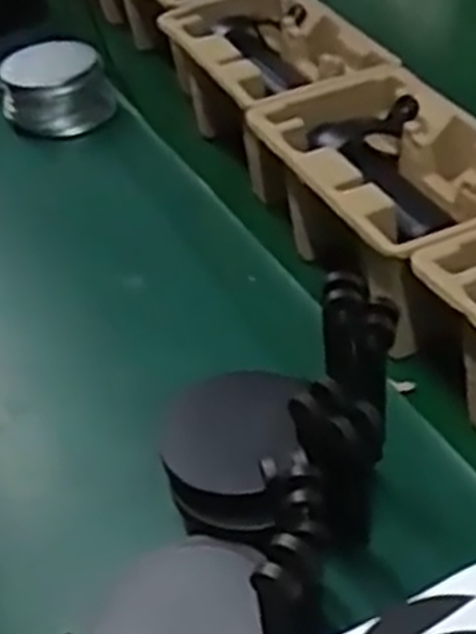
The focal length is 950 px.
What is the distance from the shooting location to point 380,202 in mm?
631

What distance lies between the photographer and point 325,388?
46.6 centimetres

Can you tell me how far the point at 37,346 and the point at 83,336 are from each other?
3.5cm

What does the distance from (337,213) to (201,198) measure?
0.23 meters

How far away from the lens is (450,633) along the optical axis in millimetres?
380

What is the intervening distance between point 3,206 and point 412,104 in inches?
15.34

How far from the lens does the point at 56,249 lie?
811 mm

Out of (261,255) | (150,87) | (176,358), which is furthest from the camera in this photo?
(150,87)

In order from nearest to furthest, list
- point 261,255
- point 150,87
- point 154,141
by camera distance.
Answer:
1. point 261,255
2. point 154,141
3. point 150,87

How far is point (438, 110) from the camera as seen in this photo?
2.372 feet

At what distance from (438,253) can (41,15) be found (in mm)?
697

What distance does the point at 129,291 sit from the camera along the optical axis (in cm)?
76.4

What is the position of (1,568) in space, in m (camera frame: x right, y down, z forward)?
(-0.139, 0.148, 0.561)

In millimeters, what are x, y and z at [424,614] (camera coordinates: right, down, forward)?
(79, 126, 389)

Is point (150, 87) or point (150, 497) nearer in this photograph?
point (150, 497)

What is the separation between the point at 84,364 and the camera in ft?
2.30

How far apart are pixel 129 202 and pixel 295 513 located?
0.49 metres

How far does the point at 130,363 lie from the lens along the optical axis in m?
0.69

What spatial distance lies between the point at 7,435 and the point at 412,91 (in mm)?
403

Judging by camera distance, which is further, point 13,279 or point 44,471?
point 13,279

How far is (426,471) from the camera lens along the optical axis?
0.58m

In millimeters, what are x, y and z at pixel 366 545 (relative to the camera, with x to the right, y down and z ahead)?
(74, 132, 536)

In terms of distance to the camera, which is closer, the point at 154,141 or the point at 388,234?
the point at 388,234
